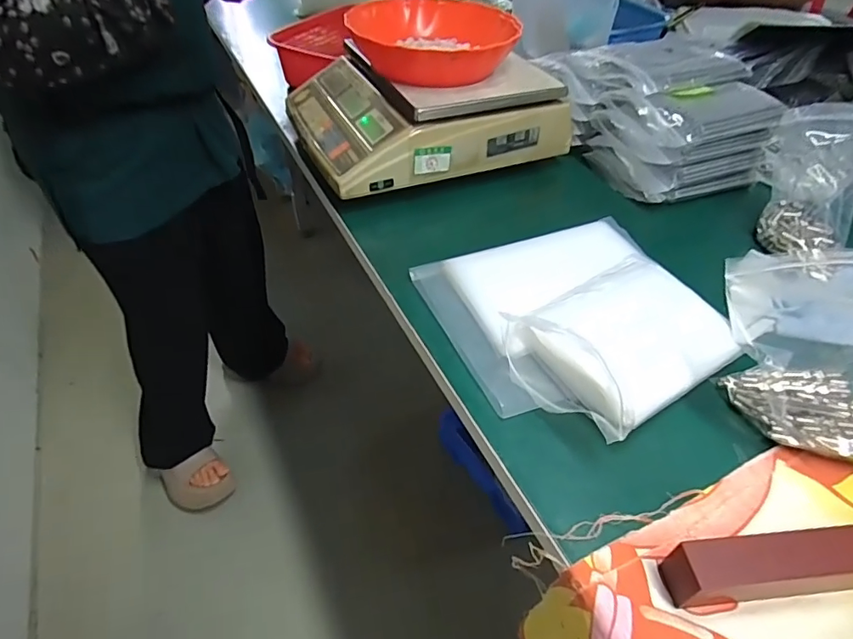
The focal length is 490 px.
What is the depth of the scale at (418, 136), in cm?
67.4
